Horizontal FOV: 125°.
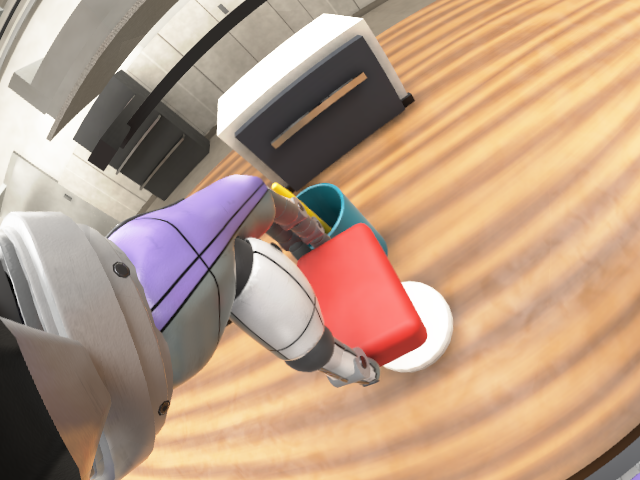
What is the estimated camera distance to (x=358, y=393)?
0.878 ft

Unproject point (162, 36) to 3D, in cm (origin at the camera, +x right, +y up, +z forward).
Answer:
(-187.7, 242.6, 254.6)

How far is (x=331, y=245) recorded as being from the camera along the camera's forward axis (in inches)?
7.83

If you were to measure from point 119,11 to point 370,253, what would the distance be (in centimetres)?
194.9

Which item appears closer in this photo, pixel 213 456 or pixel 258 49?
pixel 213 456

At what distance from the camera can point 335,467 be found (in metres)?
0.237

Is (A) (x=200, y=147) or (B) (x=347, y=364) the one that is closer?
(B) (x=347, y=364)

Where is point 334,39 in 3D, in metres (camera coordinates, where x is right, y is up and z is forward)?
(0.019, 0.265, 0.324)

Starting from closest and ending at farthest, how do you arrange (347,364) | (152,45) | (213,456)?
(347,364) → (213,456) → (152,45)

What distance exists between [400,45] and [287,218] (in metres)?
0.582

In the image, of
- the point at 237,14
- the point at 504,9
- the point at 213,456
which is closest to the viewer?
the point at 213,456

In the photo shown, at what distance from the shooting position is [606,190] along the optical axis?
0.195m

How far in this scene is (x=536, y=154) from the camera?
0.860 feet

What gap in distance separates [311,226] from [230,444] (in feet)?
1.097

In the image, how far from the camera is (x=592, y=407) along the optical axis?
0.135m

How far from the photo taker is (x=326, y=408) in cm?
27.8

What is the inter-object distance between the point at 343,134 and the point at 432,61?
0.242m

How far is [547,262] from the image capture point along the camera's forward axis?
0.706 ft

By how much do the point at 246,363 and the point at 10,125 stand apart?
5135mm

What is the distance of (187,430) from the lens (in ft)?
1.222

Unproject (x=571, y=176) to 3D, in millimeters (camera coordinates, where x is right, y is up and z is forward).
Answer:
(269, 68, 227)

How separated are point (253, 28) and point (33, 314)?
3.904 metres

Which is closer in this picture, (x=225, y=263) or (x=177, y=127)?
(x=225, y=263)
